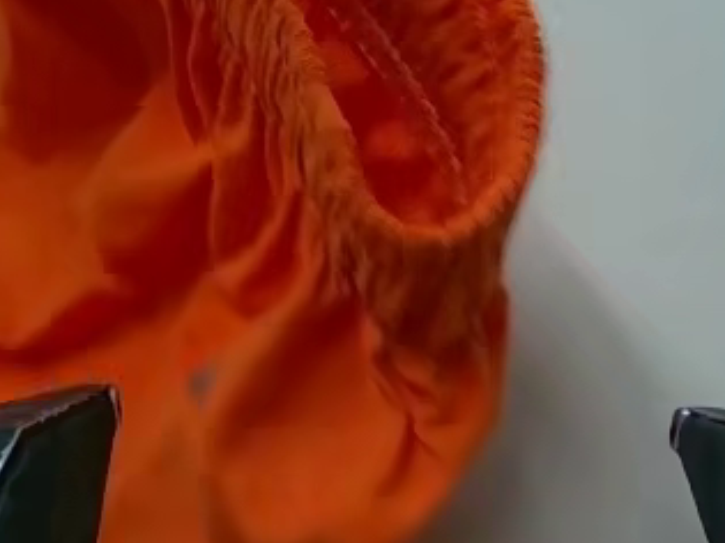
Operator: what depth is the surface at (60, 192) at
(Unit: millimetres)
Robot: ~203 millimetres.
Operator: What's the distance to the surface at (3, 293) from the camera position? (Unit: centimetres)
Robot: ~18.3 centimetres.
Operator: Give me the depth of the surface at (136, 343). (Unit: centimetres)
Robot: ~17.3 centimetres.
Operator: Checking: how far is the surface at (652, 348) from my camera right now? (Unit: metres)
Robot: ~0.178 metres.
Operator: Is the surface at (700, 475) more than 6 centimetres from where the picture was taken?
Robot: Yes.
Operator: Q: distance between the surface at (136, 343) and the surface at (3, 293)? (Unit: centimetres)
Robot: ~3.3 centimetres.
